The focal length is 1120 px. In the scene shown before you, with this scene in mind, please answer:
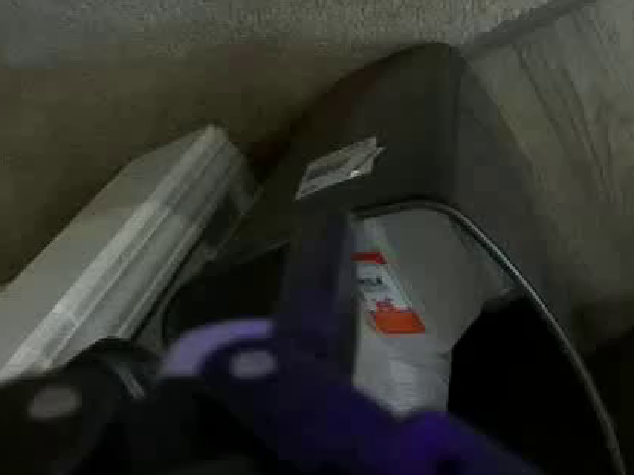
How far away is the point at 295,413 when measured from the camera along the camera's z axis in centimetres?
11.0

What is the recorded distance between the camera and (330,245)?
0.145 meters

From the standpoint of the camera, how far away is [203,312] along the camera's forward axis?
2.688 feet

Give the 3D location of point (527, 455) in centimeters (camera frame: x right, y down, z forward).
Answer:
(19.9, 20.5, 105.3)

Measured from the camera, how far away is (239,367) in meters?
0.116

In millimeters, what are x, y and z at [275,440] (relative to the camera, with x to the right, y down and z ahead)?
(-3, 19, 106)

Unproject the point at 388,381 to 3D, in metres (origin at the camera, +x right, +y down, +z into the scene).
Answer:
(0.076, 0.148, 1.170)

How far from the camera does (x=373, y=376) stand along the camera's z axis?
1.153m

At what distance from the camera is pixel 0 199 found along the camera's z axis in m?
1.459

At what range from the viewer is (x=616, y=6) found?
1.257 meters

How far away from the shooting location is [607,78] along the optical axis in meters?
1.295

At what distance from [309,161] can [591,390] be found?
30.6 cm

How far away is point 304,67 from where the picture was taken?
1.325 m

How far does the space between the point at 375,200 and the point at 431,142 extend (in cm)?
12.6

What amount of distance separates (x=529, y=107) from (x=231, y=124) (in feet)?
1.181
